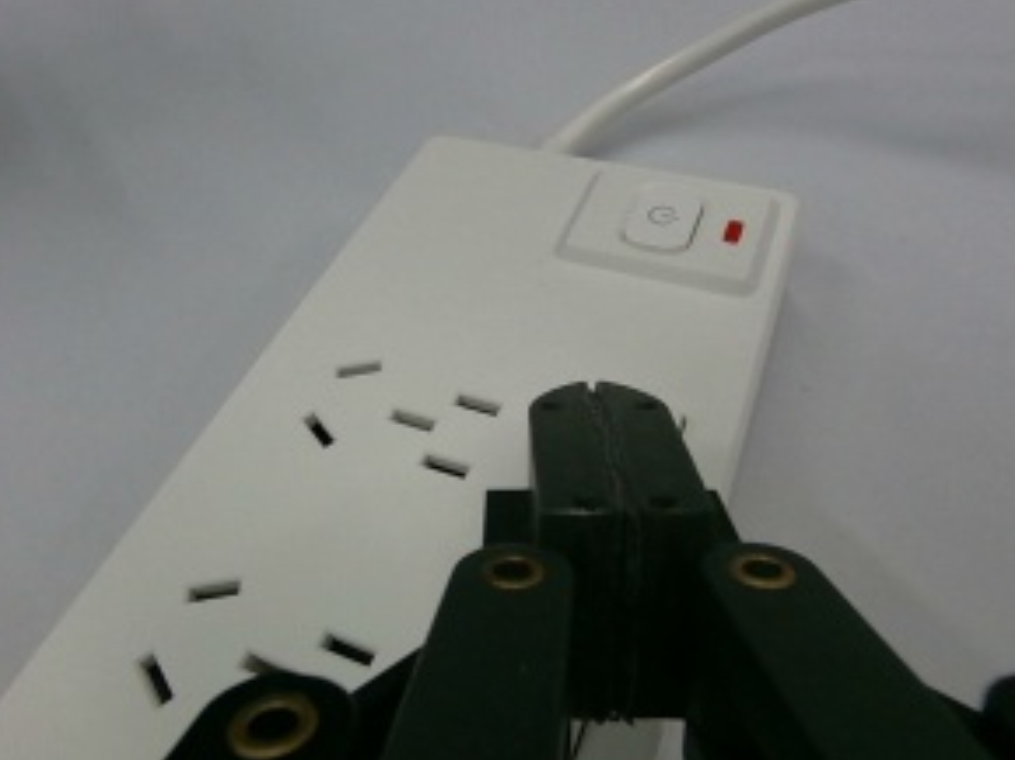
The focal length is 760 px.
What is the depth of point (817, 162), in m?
0.195
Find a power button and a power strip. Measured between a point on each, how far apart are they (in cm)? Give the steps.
Power button: pixel (666, 215), depth ~ 14.8 cm
Power strip: pixel (537, 271), depth ~ 14.5 cm
Gap in the image plane ~ 2.8 cm
Depth gap = 14.8 - 14.5 = 0.3 cm
Distance = sqrt(gap in the image plane**2 + depth gap**2) = sqrt(2.8**2 + 0.3**2) = 2.8 cm
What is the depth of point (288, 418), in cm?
12.8
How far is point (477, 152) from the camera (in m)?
0.170
